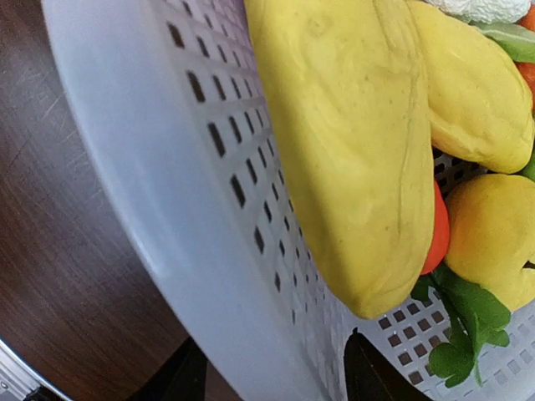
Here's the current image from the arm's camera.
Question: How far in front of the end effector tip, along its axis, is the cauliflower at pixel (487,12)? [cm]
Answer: 5.1 centimeters.

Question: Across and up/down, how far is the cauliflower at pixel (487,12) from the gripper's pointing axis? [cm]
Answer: Right by 9.9 centimeters / up by 13.3 centimeters.

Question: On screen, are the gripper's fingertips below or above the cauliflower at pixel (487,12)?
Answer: Below.

